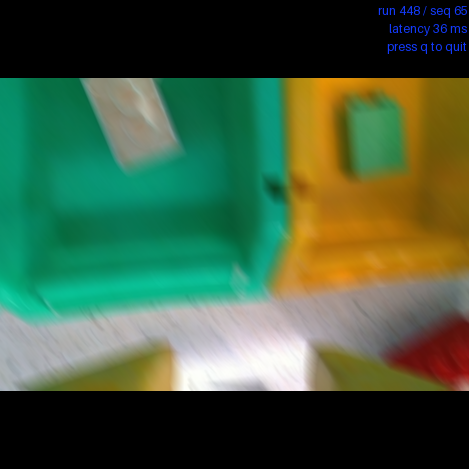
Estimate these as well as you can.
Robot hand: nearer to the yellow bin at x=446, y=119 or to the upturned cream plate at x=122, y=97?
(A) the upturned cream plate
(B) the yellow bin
(A)
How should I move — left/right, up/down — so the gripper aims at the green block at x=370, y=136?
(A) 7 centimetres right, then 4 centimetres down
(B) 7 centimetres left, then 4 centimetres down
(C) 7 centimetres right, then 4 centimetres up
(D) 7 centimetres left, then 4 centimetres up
(C)
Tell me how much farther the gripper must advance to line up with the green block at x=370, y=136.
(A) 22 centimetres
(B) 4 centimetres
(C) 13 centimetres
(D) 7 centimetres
(C)
